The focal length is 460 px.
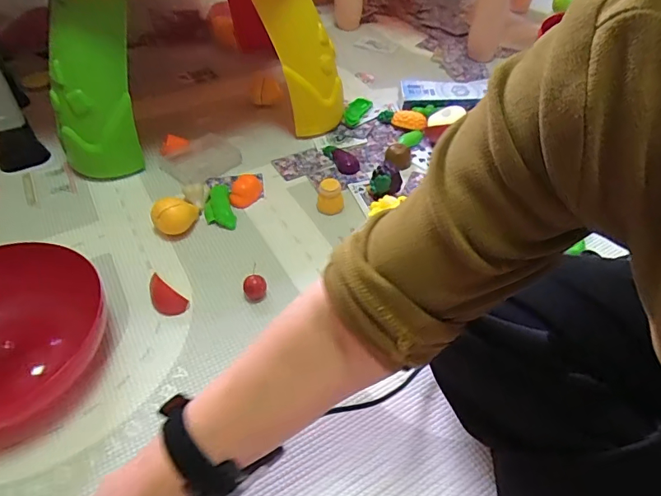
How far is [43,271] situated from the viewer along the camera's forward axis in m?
0.51

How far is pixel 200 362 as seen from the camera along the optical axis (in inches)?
19.59

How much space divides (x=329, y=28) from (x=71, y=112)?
68.1 centimetres

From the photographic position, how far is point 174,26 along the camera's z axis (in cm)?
96.0

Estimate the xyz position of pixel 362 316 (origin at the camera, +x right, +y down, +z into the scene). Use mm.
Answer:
(19, 40, 265)

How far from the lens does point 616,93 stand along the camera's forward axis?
176mm

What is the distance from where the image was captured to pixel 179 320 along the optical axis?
21.02 inches

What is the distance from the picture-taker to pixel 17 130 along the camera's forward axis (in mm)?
704

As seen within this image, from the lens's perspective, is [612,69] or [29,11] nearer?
[612,69]

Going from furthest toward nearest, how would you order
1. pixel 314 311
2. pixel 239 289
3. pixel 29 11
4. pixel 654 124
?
pixel 29 11 > pixel 239 289 > pixel 314 311 > pixel 654 124

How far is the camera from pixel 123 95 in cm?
65.1

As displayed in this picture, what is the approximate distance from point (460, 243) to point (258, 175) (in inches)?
20.09

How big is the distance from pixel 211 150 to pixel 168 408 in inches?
19.15

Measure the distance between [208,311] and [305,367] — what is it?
0.28 m

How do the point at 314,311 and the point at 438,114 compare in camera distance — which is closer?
the point at 314,311

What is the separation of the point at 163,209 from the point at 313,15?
38.4cm

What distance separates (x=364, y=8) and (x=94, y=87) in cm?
77.9

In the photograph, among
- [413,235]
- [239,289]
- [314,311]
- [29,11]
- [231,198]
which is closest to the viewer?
[413,235]

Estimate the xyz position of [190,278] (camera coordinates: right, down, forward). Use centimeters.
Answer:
(-17.0, 3.7, 56.8)

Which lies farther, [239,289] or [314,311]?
[239,289]

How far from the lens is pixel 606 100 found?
0.18 metres

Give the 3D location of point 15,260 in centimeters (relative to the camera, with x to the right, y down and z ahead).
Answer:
(-34.1, 1.4, 51.1)

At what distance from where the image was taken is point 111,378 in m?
0.49
